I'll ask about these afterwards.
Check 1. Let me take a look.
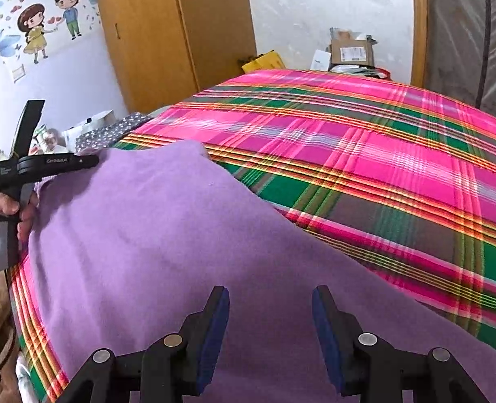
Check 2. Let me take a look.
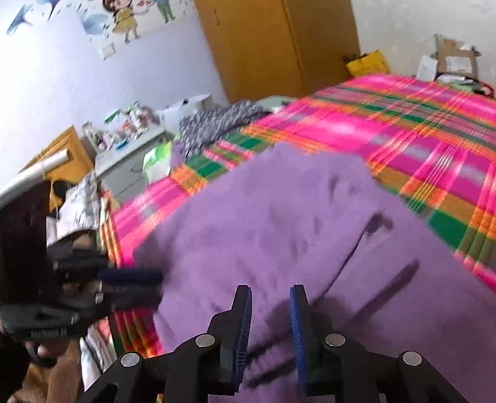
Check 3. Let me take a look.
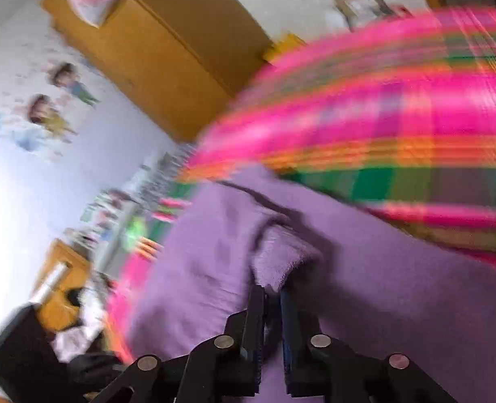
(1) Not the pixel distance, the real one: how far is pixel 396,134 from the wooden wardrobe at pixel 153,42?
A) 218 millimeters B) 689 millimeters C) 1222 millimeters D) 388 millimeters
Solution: C)
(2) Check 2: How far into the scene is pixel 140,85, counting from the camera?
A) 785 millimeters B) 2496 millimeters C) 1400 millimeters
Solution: C)
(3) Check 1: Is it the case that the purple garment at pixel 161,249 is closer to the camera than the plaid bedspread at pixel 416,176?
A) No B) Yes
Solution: B)
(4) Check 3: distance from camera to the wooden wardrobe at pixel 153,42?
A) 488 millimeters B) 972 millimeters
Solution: B)
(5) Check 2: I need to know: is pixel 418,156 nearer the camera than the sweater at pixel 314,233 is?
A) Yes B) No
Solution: B)
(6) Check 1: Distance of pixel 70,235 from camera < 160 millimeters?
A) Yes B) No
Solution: B)
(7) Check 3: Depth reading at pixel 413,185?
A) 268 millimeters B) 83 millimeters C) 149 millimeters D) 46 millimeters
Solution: C)
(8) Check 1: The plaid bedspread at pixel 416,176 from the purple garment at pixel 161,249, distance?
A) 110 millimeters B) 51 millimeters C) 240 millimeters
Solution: C)
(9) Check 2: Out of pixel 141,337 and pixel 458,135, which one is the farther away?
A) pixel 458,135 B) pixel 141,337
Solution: A)
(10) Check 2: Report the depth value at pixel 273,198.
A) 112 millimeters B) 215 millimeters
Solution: B)
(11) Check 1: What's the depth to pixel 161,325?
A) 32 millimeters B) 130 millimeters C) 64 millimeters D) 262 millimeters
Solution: B)
